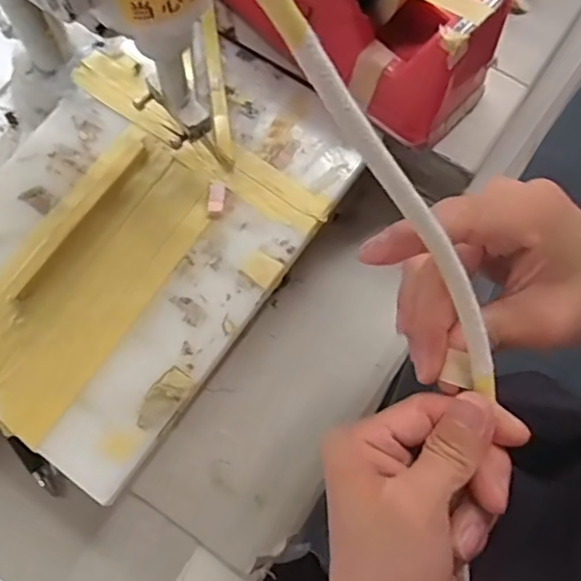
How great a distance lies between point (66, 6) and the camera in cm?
22.8

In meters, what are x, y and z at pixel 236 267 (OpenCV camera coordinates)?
(-0.035, -0.015, 0.381)

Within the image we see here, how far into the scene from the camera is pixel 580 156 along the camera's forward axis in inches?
54.88

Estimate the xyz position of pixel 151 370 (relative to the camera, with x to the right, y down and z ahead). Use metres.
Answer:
(-0.086, 0.050, 0.360)

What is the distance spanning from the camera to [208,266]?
380mm

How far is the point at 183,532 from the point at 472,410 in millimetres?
224

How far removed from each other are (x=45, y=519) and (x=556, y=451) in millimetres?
394

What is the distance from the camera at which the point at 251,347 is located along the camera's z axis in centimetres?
42.9

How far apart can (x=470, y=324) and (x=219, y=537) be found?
231 millimetres

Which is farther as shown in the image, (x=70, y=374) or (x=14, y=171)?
(x=14, y=171)

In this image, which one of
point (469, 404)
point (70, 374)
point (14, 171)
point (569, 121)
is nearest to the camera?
point (469, 404)

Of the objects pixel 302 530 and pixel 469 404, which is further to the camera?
pixel 302 530

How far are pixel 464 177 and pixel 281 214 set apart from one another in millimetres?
128

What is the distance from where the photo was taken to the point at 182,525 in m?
0.391

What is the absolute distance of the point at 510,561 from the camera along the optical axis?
15.48 inches

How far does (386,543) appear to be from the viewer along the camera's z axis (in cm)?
24.5

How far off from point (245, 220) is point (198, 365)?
10.0 cm

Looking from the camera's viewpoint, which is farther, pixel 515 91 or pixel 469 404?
pixel 515 91

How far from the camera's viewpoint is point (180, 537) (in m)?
0.389

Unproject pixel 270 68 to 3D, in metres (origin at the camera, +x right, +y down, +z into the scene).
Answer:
(-0.015, -0.159, 0.424)

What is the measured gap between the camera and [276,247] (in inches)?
15.23

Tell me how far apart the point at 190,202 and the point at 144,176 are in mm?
37

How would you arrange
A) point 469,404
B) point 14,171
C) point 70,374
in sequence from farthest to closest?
point 14,171 > point 70,374 > point 469,404
